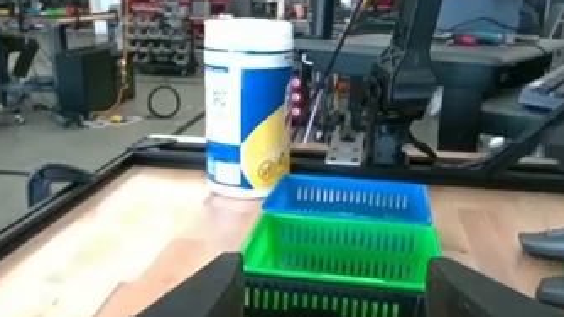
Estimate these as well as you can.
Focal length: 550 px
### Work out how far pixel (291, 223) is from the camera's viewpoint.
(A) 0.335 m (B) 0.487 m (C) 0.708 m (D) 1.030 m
B

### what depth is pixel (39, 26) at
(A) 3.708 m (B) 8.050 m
A

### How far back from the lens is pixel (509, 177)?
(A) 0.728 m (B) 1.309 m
A

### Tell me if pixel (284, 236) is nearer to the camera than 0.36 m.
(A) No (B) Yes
A

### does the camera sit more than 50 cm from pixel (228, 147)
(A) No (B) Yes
B

